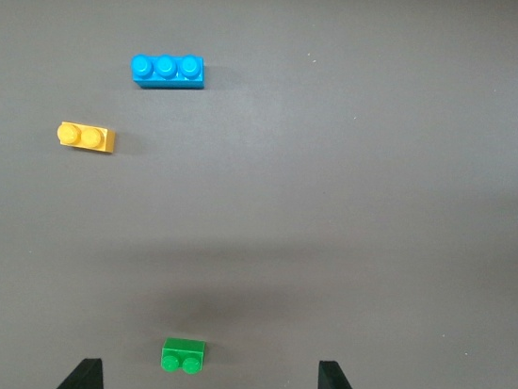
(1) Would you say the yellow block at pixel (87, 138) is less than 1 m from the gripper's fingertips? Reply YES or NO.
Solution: YES
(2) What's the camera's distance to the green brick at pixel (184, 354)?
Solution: 0.560 m
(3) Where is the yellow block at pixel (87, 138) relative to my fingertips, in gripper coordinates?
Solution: 0.189 m left; 0.155 m up; 0.337 m forward
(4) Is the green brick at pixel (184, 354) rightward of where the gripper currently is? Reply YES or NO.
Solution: NO
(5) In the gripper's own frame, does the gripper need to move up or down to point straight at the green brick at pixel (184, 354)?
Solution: down
